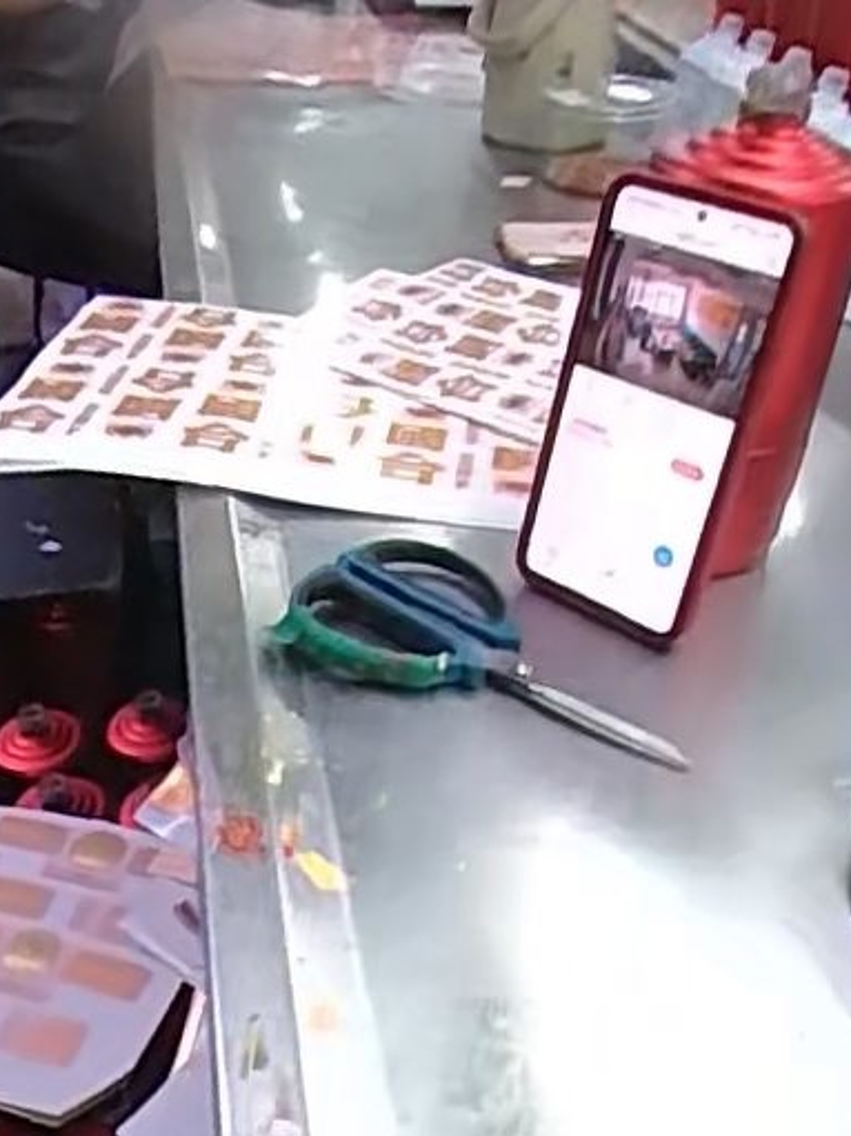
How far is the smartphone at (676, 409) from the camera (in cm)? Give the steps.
Edges: (712, 190), (596, 620)
Real size parallel to the image plane ≈ 16.9 cm
Size in the image = √((712 - 596)² + (620 - 190)²) = 445 px
Focal length ≈ 1290 px
Depth = focal length × real size / size in the image = 1290 × 16.9 / 445 = 49.0 cm
